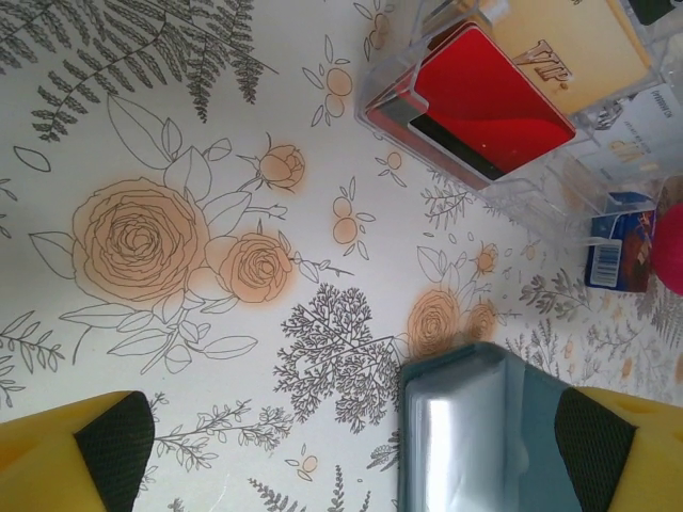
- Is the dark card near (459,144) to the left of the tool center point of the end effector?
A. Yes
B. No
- B.
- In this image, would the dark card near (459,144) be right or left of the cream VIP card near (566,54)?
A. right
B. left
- B.
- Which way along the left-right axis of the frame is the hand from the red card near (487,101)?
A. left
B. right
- A.
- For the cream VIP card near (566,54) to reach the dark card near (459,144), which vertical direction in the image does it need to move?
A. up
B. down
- B.
